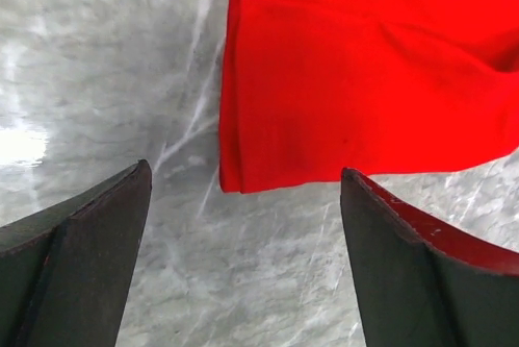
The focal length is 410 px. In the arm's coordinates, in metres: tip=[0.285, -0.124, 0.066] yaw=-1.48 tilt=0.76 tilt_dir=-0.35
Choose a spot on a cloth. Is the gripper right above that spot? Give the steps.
Cloth: at (411, 17)
Spot straight below the gripper: (206, 140)
Gap right in the picture ≈ 0.113 m
Gap up in the picture ≈ 0.062 m
Picture right, in the arm's axes = (cos(yaw), sin(yaw)) = (cos(-1.48), sin(-1.48)) = (0.091, -0.996)
Picture up, in the arm's axes = (-sin(yaw), cos(yaw)) = (0.996, 0.091)
Move = gap right × picture right + gap up × picture up = 0.113 × (0.091, -0.996) + 0.062 × (0.996, 0.091) = (0.072, -0.107) m
Goal = tip + move = (0.285, -0.124) + (0.072, -0.107) = (0.357, -0.231) m
Distance to move = √(0.072² + (-0.107)²) = 0.129 m
Lined up (within 0.02 m)? 0.129 ≥ 0.02, so no
